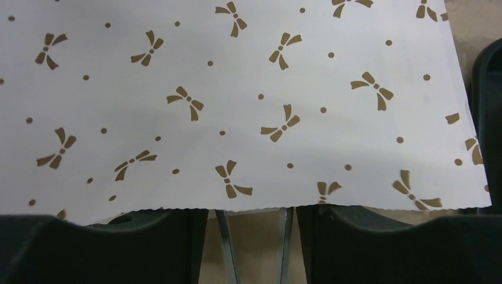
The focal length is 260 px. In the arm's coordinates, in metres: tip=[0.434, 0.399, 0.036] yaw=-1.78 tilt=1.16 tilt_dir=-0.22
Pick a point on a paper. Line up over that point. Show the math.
Paper: at (237, 106)
Spot straight below the gripper: (253, 172)
Gap right in the picture ≈ -0.008 m
Gap up in the picture ≈ 0.027 m
Picture right, in the arm's axes = (cos(yaw), sin(yaw)) = (cos(-1.78), sin(-1.78)) = (-0.208, -0.978)
Picture up, in the arm's axes = (-sin(yaw), cos(yaw)) = (0.978, -0.208)
Move = gap right * picture right + gap up * picture up = -0.008 * (-0.208, -0.978) + 0.027 * (0.978, -0.208) = (0.028, 0.002) m
Goal = tip + move = (0.434, 0.399) + (0.028, 0.002) = (0.462, 0.401) m
Distance to move = sqrt(0.028^2 + 0.002^2) = 0.028 m
Lined up before moving (within 0.02 m)? 0.028 >= 0.02, so no
